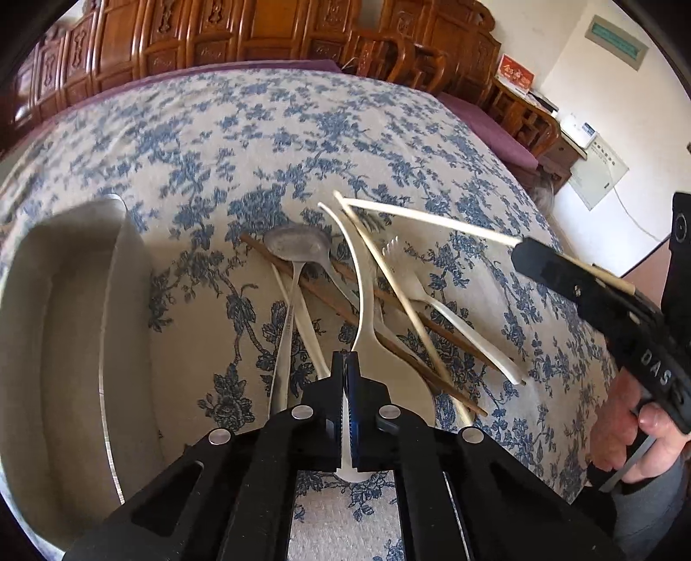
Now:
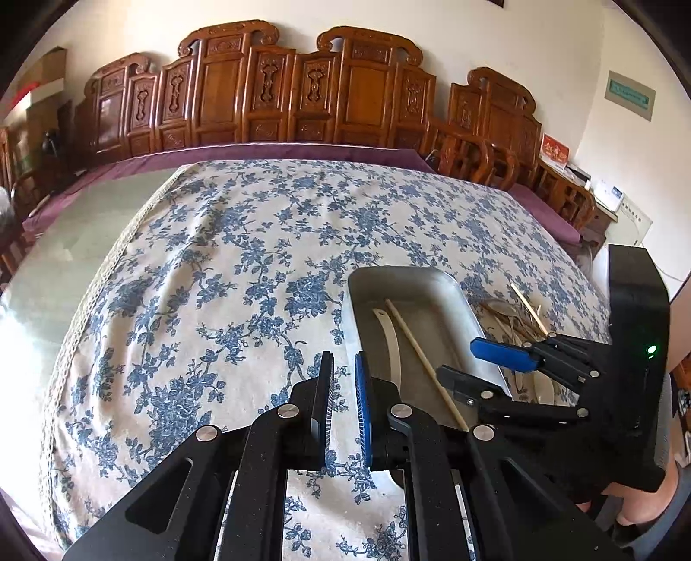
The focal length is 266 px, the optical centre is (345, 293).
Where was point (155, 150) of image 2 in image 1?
[61, 109]
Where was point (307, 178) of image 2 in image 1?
[134, 104]
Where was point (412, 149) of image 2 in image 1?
[330, 59]
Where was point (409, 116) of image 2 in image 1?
[328, 26]
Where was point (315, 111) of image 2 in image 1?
[215, 32]
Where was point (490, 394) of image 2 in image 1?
moved
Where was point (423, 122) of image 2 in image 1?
[345, 31]
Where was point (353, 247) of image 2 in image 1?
[110, 180]
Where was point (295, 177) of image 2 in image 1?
[122, 107]
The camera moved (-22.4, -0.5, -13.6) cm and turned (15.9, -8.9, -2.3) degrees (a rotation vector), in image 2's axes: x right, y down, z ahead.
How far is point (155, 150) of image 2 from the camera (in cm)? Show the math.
In image 1: (61, 109)
Lens distortion: too large to triangulate
Estimated depth ≈ 96.6 cm
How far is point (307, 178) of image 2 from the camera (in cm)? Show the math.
In image 1: (134, 104)
Lens distortion: too large to triangulate
Estimated depth ≈ 52.7 cm
